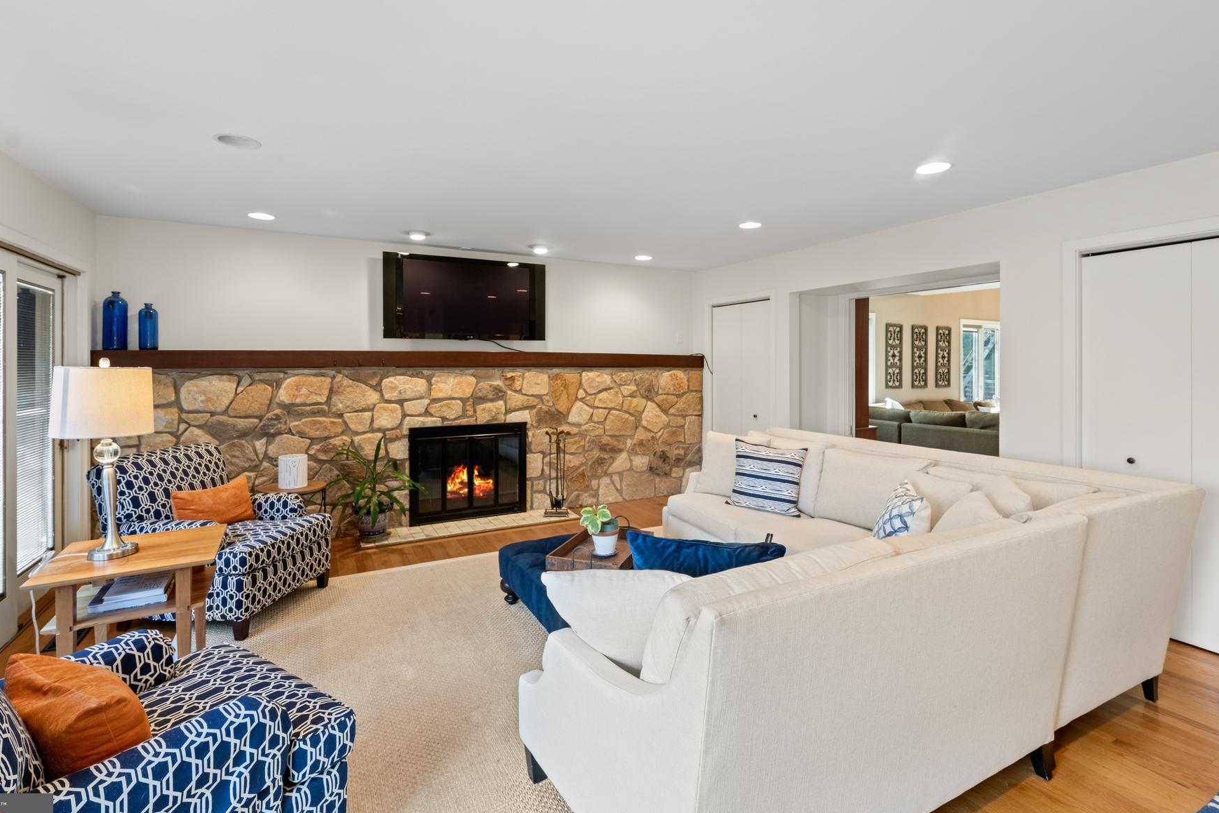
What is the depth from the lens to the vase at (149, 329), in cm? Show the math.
Edge pixels: (148, 302), (147, 350)
Real size parallel to the image plane ≈ 33.2 cm
Size in the image = √((148 - 147)² + (350 - 302)²) = 48 px
Focal length ≈ 560 px
Depth = focal length · real size / size in the image = 560 · 33.2 / 48 = 387.3 cm
